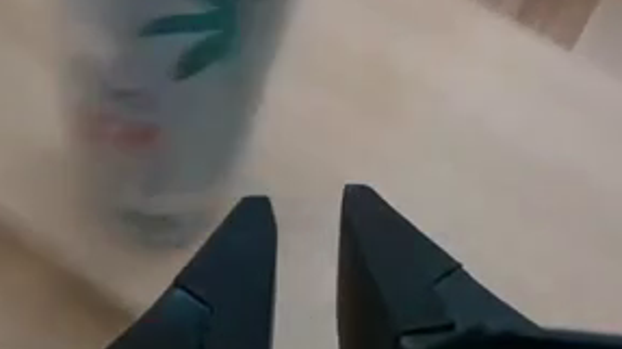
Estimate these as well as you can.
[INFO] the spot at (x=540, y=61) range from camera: 12.7 inches.
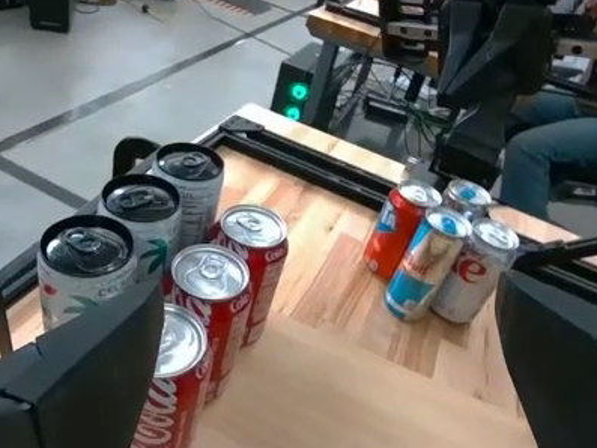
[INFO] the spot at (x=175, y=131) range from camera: 101.3 inches.
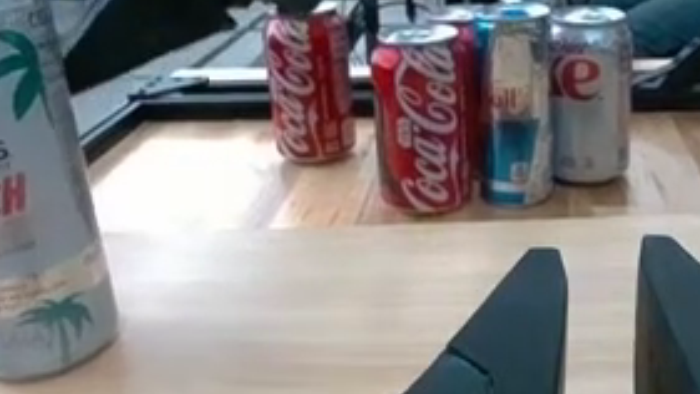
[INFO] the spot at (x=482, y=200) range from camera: 22.8 inches.
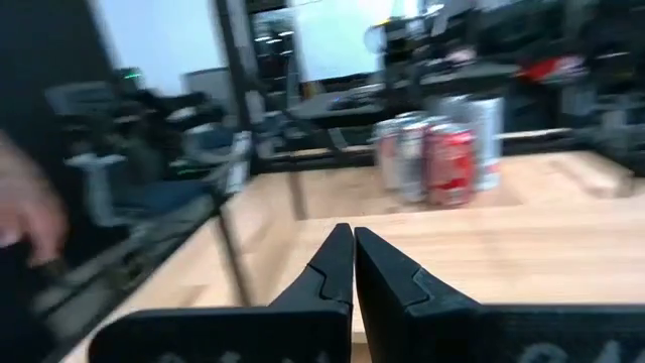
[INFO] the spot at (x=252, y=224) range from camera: 22.1 inches.
